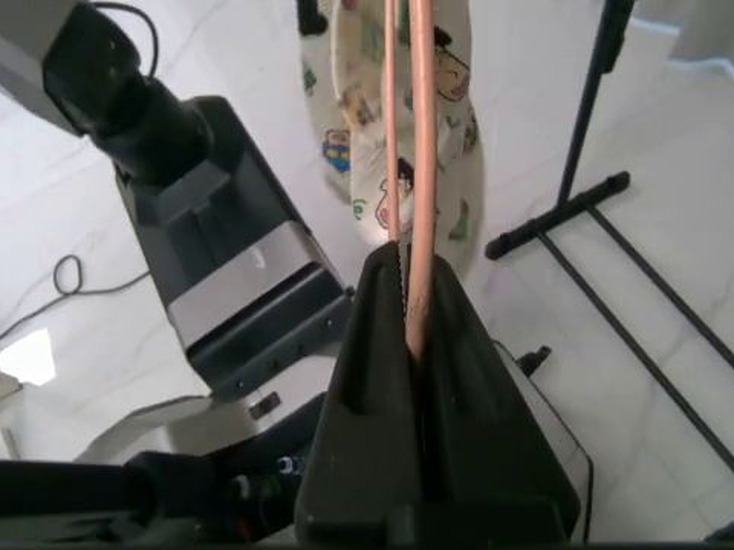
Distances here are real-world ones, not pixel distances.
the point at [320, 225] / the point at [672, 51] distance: 1.09m
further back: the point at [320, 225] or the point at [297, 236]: the point at [320, 225]
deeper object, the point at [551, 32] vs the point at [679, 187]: the point at [551, 32]
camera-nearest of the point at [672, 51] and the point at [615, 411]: the point at [615, 411]
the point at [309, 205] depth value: 1.36m
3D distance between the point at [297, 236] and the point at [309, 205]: 0.94m
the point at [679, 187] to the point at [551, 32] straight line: 0.63m
